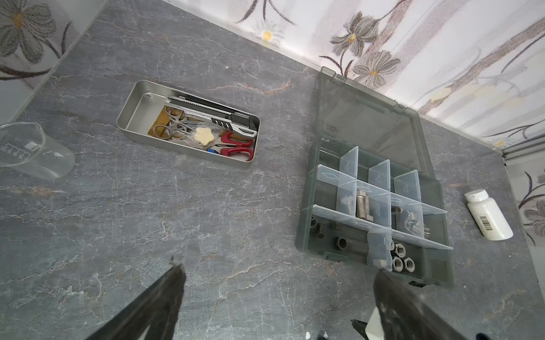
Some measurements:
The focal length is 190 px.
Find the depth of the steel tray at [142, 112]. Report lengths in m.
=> Approximately 0.298 m
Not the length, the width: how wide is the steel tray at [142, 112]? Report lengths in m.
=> Approximately 0.092 m
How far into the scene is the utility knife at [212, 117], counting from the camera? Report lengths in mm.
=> Approximately 312 mm
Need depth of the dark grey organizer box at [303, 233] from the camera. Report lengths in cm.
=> Approximately 29.0 cm
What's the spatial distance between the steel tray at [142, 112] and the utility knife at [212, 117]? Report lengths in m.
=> Approximately 0.107 m
